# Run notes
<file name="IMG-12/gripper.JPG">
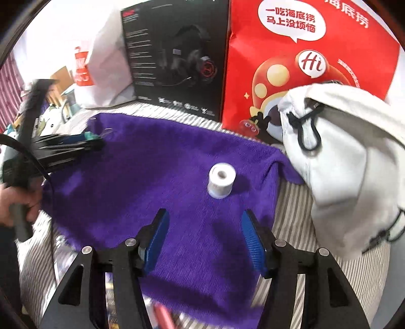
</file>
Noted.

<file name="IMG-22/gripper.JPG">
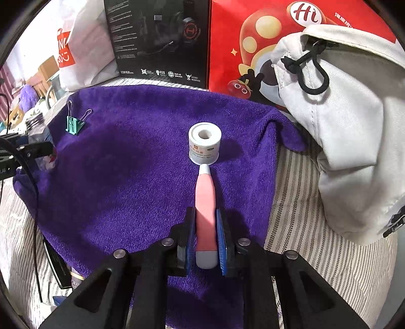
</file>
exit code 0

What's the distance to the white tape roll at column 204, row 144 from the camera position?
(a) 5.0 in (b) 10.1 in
(a) 5.0 in
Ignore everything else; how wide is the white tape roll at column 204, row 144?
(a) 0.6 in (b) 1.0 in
(b) 1.0 in
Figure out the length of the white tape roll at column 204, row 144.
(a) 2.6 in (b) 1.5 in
(b) 1.5 in
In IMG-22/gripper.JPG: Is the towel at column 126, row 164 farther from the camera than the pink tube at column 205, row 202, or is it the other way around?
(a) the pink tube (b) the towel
(b) the towel
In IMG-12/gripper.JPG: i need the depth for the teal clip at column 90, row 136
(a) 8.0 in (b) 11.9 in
(a) 8.0 in
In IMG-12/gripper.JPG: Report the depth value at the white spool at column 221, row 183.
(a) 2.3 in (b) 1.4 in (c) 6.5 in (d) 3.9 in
(c) 6.5 in
